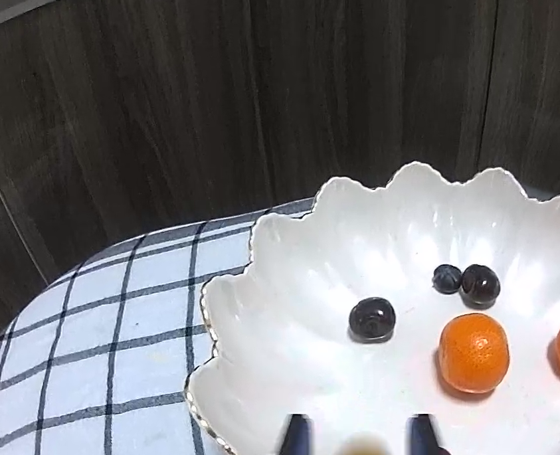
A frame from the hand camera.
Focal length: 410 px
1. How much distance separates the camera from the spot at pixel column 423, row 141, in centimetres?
54.4 cm
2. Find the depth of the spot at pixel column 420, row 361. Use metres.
0.224 m
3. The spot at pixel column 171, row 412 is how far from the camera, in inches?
8.9 in
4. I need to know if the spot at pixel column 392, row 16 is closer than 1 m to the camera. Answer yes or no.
Yes
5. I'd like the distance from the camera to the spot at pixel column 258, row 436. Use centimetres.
16.9 cm
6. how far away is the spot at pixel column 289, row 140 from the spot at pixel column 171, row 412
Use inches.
21.7 in
